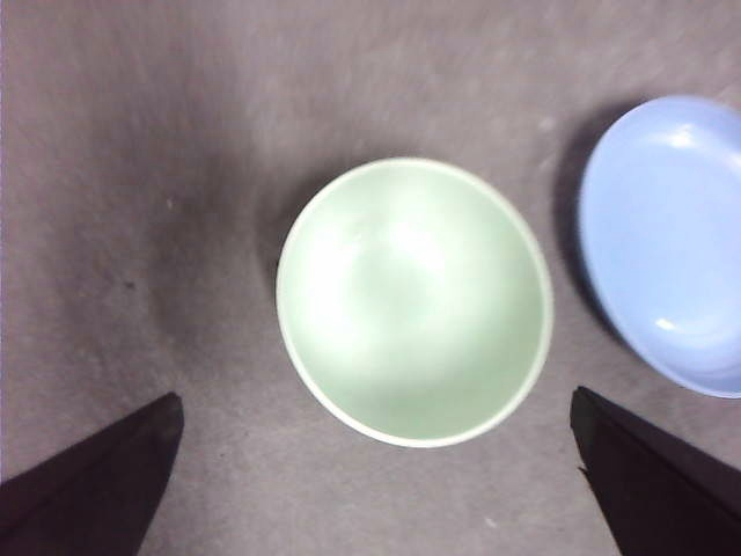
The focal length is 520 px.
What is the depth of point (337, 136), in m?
0.312
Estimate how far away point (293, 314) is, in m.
0.245
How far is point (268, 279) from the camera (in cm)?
28.7
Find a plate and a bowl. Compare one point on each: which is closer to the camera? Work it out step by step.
Plate: at (676, 243), depth ≈ 35.4 cm
Bowl: at (415, 302), depth ≈ 30.1 cm
Compare the depths: 30.1 < 35.4
Answer: bowl
